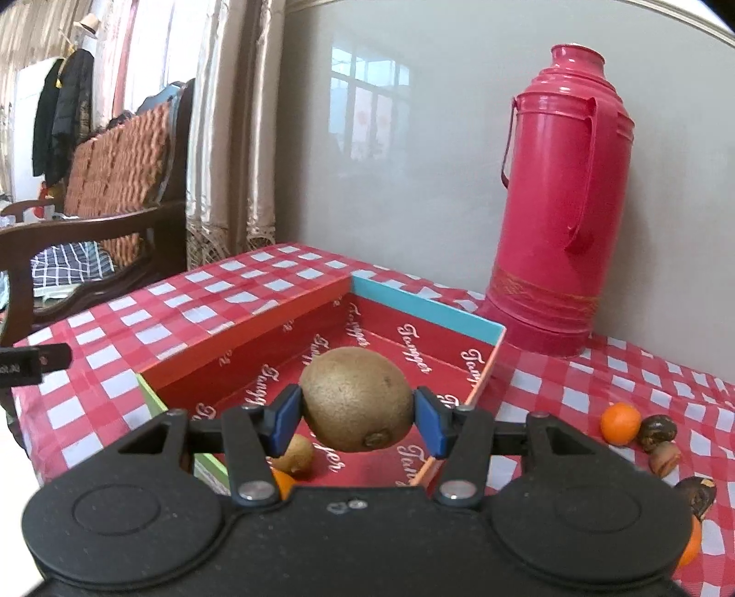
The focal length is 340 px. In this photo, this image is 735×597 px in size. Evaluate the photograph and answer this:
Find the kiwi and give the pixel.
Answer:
(359,398)

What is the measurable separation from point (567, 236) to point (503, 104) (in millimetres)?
263

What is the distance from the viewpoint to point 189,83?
24.62 inches

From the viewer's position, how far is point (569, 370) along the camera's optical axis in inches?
12.61

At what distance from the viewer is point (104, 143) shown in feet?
3.33

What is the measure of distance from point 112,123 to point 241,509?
169.5 cm

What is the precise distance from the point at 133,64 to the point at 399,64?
177.1 centimetres

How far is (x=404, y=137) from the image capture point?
52.4 centimetres

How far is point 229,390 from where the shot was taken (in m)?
0.26

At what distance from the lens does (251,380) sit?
277mm

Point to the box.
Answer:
(427, 310)

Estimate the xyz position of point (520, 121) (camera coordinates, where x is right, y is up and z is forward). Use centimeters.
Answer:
(18.4, 21.6, 31.2)

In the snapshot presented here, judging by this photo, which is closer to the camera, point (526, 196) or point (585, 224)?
point (585, 224)

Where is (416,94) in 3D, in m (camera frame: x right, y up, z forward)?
(0.097, 0.362, 0.484)

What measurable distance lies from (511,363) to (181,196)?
794 mm

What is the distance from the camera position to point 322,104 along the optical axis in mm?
588

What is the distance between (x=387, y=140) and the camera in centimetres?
54.3

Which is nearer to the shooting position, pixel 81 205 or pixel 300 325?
pixel 300 325

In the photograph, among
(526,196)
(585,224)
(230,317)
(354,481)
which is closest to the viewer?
(354,481)
